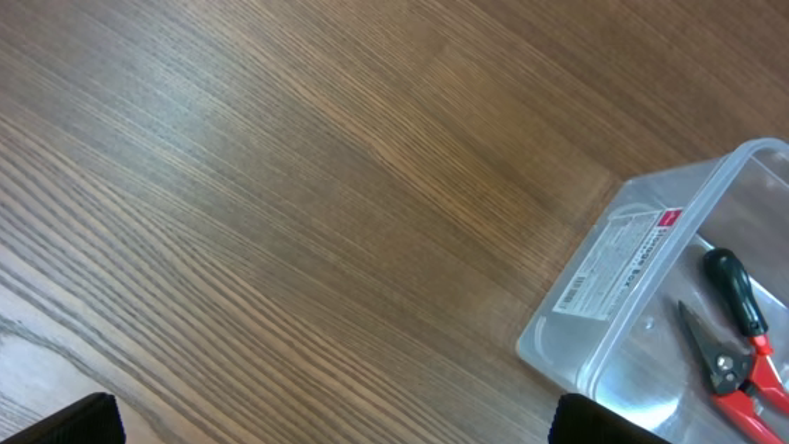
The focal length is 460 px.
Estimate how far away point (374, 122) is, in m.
0.32
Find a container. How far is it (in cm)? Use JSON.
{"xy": [602, 339], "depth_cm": 24.0}
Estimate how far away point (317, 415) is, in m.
0.32
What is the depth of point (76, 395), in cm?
30.2
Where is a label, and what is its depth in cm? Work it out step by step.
Pixel: (635, 232)
Edges: (580, 315), (648, 212)
Span in pixels = √((648 - 580)² + (315 - 212)²) = 123 px
Actual span ≈ 7.9 cm
Distance = focal length · actual span / span in pixels = 460 · 7.9 / 123 = 29.5 cm
